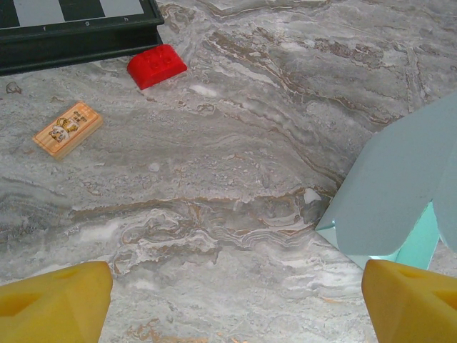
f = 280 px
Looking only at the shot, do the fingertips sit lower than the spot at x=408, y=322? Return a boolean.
False
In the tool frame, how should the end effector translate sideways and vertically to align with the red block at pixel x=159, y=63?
Left 8.7 centimeters, then up 4.5 centimeters
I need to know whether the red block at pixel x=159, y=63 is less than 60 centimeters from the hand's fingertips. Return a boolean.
True
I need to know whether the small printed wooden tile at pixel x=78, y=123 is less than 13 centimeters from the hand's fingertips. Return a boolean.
False
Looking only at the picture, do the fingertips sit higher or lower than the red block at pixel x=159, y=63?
Lower
